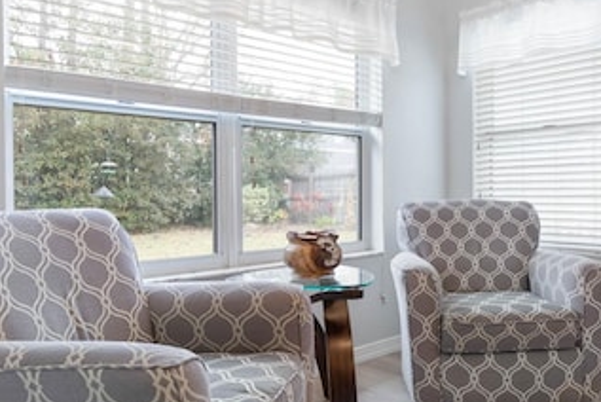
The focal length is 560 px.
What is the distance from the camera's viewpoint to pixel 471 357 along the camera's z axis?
2192 mm

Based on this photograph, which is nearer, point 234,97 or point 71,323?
point 71,323

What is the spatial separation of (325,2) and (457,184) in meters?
1.47

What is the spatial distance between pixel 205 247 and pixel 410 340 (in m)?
1.01

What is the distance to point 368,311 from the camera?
125 inches

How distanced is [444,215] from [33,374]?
2109mm

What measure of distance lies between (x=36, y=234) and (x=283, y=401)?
2.63ft

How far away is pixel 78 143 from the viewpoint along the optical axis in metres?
2.26

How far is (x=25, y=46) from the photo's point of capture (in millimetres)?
2111

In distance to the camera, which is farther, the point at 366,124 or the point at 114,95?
the point at 366,124

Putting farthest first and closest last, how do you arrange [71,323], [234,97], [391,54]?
[391,54]
[234,97]
[71,323]

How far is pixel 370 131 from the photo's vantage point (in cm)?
323

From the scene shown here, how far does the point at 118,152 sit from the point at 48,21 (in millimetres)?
534

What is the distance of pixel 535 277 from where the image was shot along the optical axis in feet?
8.38

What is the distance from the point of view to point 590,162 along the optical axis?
2908 millimetres

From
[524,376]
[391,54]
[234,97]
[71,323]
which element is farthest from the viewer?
[391,54]

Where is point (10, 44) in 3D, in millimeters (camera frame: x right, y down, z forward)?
(-1010, -554, 2093)

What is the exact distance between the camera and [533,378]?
2.15m

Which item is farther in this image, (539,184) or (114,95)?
(539,184)

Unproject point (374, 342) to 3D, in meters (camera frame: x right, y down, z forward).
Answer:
(0.44, 0.82, 3.18)

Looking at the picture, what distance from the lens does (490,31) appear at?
3.21 meters

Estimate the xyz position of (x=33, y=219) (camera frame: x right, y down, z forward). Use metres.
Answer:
(-0.73, 0.05, 1.64)

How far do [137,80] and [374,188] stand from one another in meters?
1.48
